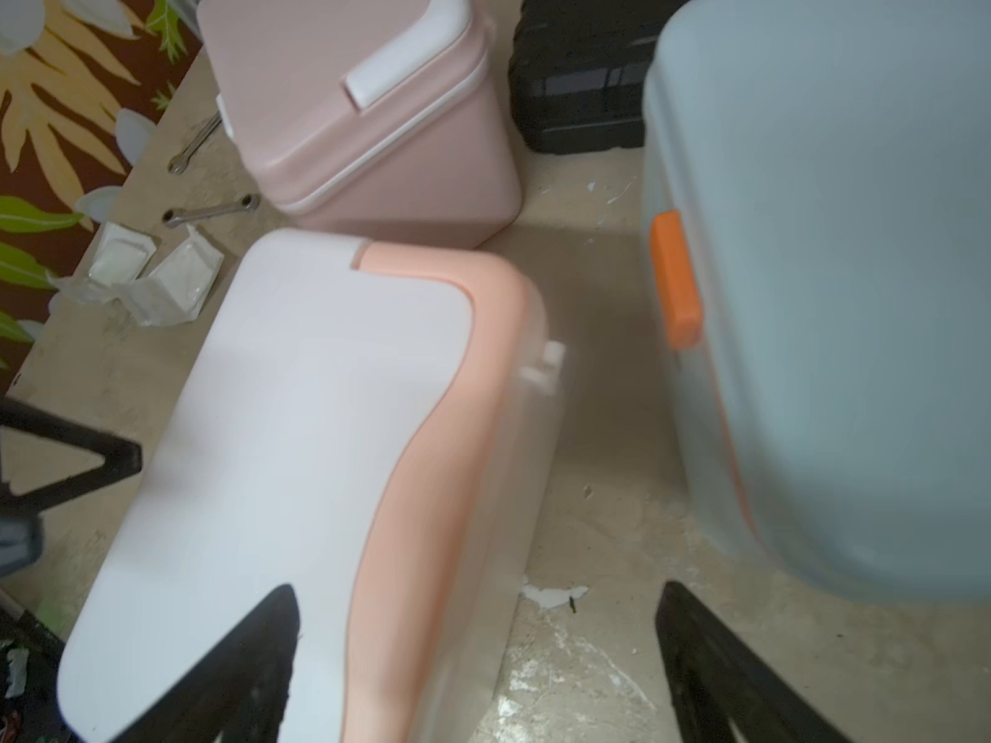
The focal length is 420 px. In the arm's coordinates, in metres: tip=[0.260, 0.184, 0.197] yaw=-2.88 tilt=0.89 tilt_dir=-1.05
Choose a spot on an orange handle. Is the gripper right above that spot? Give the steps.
Orange handle: pixel (681, 305)
Spot straight below the gripper: (566, 572)
Gap right in the picture: about 0.063 m
Gap up in the picture: about 0.089 m
Picture right, in the arm's axes = (cos(yaw), sin(yaw)) = (cos(-2.88), sin(-2.88)) = (-0.966, -0.259)
Picture up, in the arm's axes = (-sin(yaw), cos(yaw)) = (0.259, -0.966)
Move = gap right * picture right + gap up * picture up = 0.063 * (-0.966, -0.259) + 0.089 * (0.259, -0.966) = (-0.038, -0.102) m
Target = tip + move = (0.260, 0.184) + (-0.038, -0.102) = (0.222, 0.082) m
Distance to move = sqrt((-0.038)^2 + (-0.102)^2) = 0.109 m
Lined up (within 0.02 m)? 0.109 >= 0.02, so no
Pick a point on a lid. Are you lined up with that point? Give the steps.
Lid: pixel (858, 140)
Spot straight below the gripper: (566, 572)
Gap right in the picture: about 0.118 m
Gap up in the picture: about 0.125 m
Picture right, in the arm's axes = (cos(yaw), sin(yaw)) = (cos(-2.88), sin(-2.88)) = (-0.966, -0.259)
Picture up, in the arm's axes = (-sin(yaw), cos(yaw)) = (0.259, -0.966)
Move = gap right * picture right + gap up * picture up = 0.118 * (-0.966, -0.259) + 0.125 * (0.259, -0.966) = (-0.082, -0.151) m
Target = tip + move = (0.260, 0.184) + (-0.082, -0.151) = (0.178, 0.033) m
Distance to move = sqrt((-0.082)^2 + (-0.151)^2) = 0.172 m
Lined up (within 0.02 m)? 0.172 >= 0.02, so no
